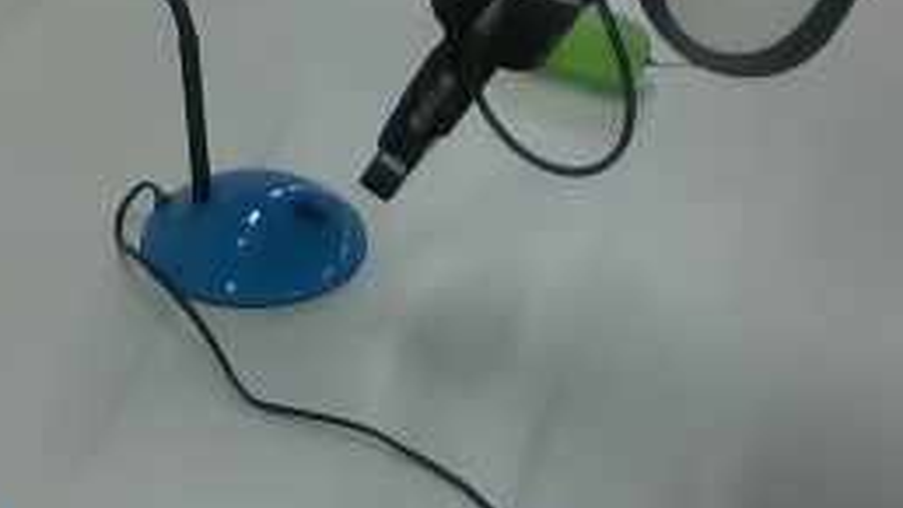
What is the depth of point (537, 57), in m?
1.136
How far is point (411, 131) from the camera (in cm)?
114.8
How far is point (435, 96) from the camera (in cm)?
114.3
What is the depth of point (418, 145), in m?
1.158
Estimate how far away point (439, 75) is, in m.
1.145
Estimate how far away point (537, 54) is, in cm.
113.3
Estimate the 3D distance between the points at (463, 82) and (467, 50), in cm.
1.8
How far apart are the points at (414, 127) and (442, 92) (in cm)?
2.4
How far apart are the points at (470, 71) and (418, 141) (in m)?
0.047
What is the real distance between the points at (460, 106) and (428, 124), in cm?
4.2
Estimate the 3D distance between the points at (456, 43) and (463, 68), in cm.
1.4
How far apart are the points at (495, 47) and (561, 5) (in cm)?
4.0
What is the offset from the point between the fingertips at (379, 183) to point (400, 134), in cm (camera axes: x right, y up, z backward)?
0.4, 1.9, 8.3
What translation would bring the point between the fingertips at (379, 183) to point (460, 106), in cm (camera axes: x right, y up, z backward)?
3.8, 3.6, 7.1
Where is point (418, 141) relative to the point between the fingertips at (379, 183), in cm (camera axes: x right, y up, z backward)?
1.2, 1.5, 9.1
